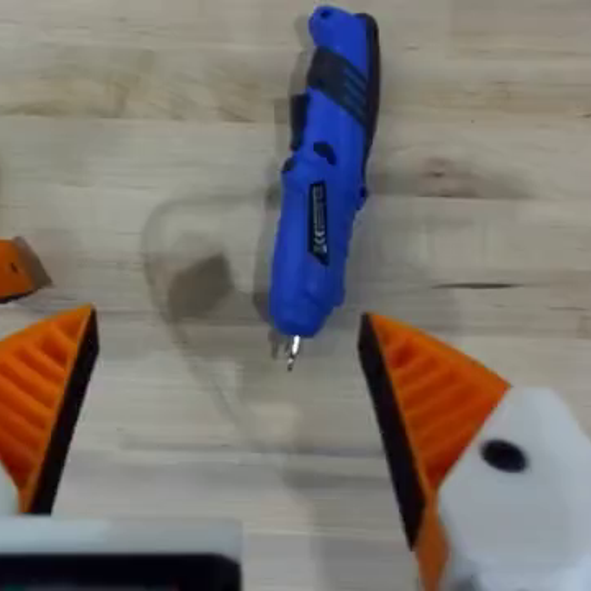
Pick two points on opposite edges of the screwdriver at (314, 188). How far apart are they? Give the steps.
Physical size ≈ 5.3 cm
Edge pixels: (283, 184), (366, 196)
Apparent size = √((366 - 283)² + (196 - 184)²) = 84 px
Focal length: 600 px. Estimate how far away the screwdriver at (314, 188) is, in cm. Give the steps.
Depth = focal length · physical size / apparent size = 600 · 5.3 / 84 = 37.9 cm
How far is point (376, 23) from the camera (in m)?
0.371
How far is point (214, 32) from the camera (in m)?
0.401
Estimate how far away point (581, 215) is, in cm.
40.2
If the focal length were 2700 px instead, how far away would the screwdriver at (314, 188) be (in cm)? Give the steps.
Depth = focal length · physical size / apparent size = 2700 · 5.3 / 84 = 170.4 cm
